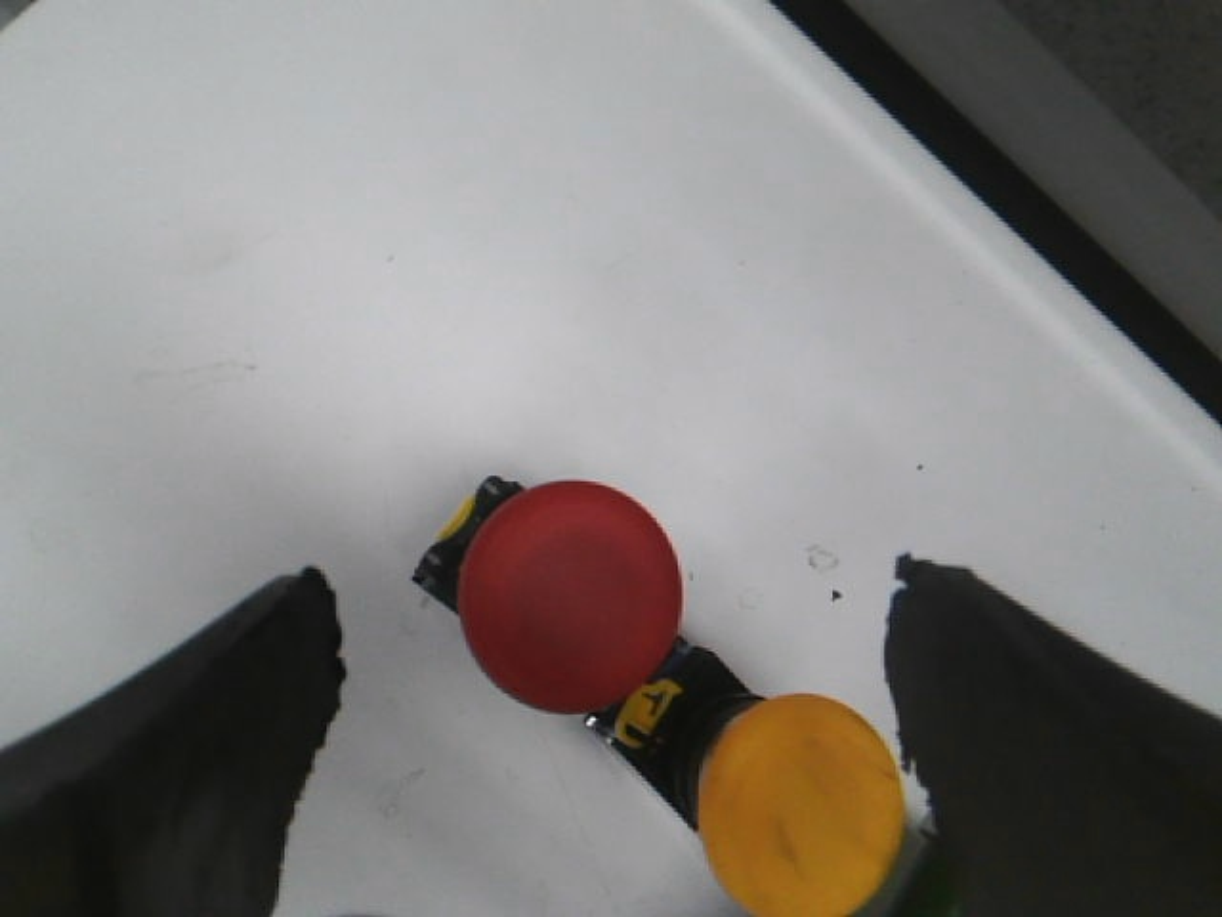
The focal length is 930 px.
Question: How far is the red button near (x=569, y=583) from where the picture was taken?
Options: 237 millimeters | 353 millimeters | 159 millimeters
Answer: 159 millimeters

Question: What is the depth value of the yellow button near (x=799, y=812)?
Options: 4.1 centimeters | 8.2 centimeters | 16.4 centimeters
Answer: 16.4 centimeters

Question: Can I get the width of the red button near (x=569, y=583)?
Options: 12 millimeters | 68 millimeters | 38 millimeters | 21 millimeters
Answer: 38 millimeters

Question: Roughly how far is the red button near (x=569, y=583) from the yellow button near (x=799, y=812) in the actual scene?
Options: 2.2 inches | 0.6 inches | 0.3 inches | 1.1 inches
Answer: 2.2 inches

